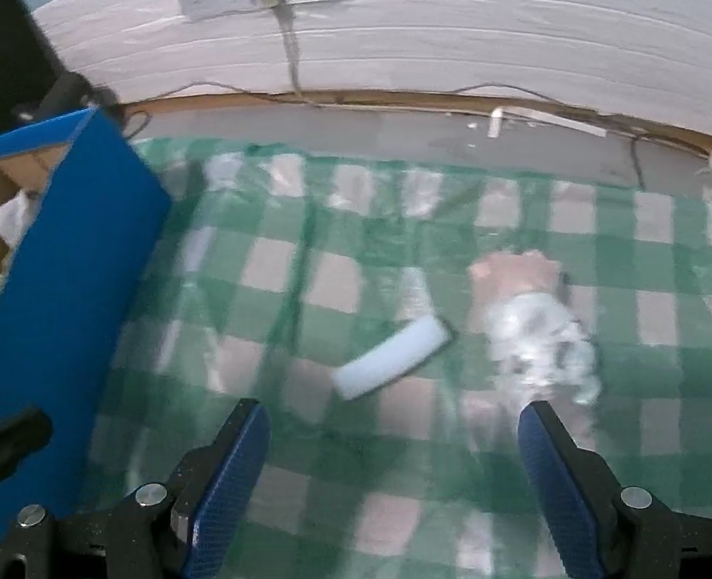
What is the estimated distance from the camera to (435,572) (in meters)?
0.197

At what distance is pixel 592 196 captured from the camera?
0.837ft

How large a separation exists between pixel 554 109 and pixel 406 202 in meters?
0.658

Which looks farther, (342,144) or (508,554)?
(342,144)

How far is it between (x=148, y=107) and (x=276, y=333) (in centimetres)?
104.4

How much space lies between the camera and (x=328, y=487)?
0.737 ft

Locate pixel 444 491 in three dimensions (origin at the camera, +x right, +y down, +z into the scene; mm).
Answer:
(46, 108, 217)

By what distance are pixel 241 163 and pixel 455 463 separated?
0.817 feet

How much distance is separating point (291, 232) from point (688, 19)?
723 mm

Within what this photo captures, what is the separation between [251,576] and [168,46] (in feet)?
3.316

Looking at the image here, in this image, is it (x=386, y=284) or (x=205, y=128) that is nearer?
(x=386, y=284)

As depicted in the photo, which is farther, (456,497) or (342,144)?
(342,144)

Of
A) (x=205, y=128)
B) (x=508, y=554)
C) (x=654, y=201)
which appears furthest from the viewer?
(x=205, y=128)

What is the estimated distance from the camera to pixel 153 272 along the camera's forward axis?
11.84 inches

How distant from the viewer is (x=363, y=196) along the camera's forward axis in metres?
0.287

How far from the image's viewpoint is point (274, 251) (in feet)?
0.934

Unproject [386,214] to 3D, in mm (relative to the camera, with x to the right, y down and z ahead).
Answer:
(19, -48, 282)

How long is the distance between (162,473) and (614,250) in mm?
309

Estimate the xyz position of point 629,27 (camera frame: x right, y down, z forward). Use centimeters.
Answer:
(44.1, -43.9, 53.3)

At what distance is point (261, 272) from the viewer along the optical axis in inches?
10.98

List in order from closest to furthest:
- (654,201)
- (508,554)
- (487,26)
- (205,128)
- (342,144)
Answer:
(508,554)
(654,201)
(487,26)
(342,144)
(205,128)

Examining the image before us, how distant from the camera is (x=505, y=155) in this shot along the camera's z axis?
0.758m

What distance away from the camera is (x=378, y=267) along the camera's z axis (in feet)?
0.897
